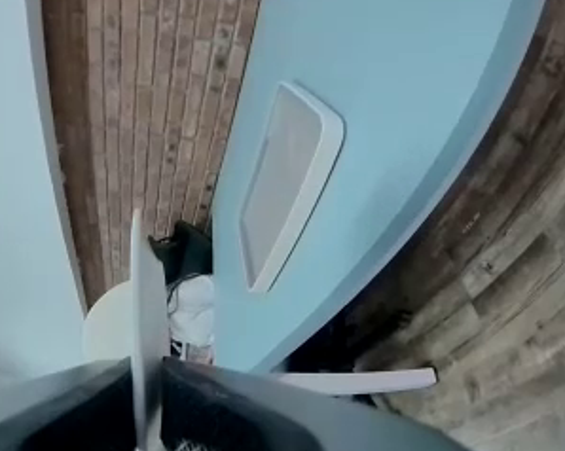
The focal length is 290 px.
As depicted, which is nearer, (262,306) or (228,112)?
(262,306)

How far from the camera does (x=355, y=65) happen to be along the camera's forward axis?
338 mm

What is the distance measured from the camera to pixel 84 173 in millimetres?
986

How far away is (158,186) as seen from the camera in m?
1.12

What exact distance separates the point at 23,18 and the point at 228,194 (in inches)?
33.06

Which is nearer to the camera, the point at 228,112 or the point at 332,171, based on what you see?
the point at 332,171

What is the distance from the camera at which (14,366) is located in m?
2.32

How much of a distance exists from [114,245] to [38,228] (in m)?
0.42

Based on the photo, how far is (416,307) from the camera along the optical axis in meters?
1.12

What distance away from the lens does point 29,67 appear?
0.55m

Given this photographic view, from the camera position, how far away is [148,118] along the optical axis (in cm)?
90.9

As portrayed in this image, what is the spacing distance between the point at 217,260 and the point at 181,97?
579 millimetres

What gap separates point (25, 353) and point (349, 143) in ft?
11.39

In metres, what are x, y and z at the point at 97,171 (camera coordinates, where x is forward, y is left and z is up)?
(1.000, 0.748, 0.235)

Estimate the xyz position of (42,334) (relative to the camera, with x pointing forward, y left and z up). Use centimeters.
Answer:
(171.0, 189.5, -97.5)

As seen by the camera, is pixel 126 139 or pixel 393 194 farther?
pixel 126 139

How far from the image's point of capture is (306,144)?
0.39 m

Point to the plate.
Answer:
(146, 338)
